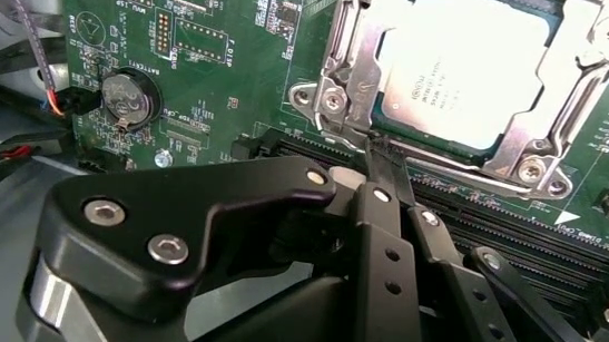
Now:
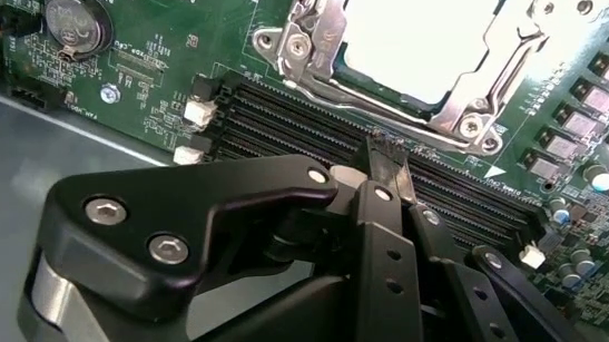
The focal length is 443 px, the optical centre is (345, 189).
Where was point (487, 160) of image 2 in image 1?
[555, 205]
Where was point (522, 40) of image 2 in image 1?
[584, 71]
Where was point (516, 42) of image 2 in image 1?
[576, 74]
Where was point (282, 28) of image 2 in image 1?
[317, 83]
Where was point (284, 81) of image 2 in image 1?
[323, 136]
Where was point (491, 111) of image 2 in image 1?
[554, 152]
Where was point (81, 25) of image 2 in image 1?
[132, 98]
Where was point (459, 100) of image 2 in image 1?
[514, 143]
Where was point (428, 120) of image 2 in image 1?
[480, 166]
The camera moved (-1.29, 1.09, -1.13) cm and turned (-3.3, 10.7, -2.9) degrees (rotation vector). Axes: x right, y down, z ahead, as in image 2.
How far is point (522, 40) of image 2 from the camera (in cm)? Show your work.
Same point in image 1: (584, 71)
Lens distortion: small
Without the rotation = (584, 71) rotated by (3.3, -10.7, 2.9) degrees = (494, 63)
Disparity in x = 494 - 522 = -28 px
Pixels from centre = 494 - 345 = 149 px
Depth = (focal length * move right - pixels from centre * move ahead) / disparity = (443 * (-1.29) - 149 * (-1.13)) / (-28) = (-571.47 - (-168.37)) / (-28) = -403.1 / (-28) = 14.4 cm
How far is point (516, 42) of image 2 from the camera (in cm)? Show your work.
Same point in image 1: (576, 74)
Lens distortion: small
Without the rotation = (576, 74) rotated by (3.3, -10.7, 2.9) degrees = (487, 65)
Disparity in x = 487 - 516 = -29 px
Pixels from centre = 487 - 345 = 142 px
Depth = (focal length * move right - pixels from centre * move ahead) / disparity = (443 * (-1.29) - 142 * (-1.13)) / (-29) = (-571.47 - (-160.46)) / (-29) = -411.01 / (-29) = 14.2 cm
